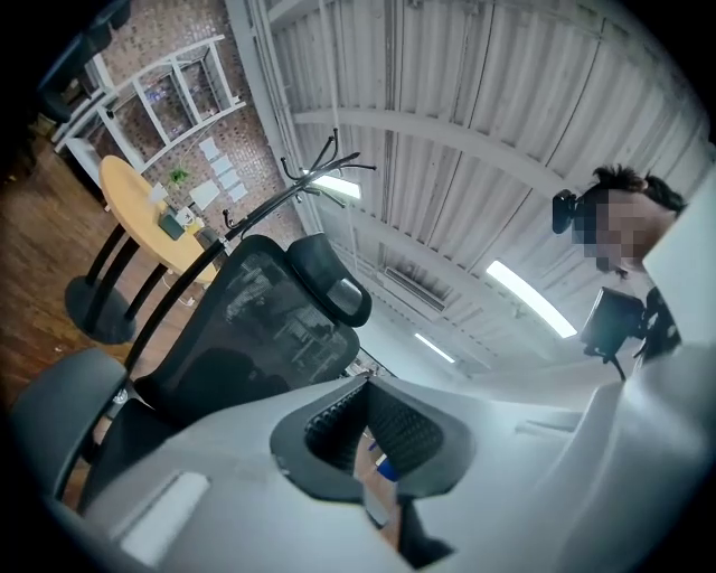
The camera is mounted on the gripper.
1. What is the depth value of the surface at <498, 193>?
1.25 metres
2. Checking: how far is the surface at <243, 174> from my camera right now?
2.09 metres
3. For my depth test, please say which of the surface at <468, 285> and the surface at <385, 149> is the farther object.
The surface at <468, 285>
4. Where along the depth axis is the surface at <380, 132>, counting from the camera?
1.55 metres
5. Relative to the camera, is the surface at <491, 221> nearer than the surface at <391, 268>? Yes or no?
Yes
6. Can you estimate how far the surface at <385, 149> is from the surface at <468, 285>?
2.15 metres
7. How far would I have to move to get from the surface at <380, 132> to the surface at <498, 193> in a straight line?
1.46 metres
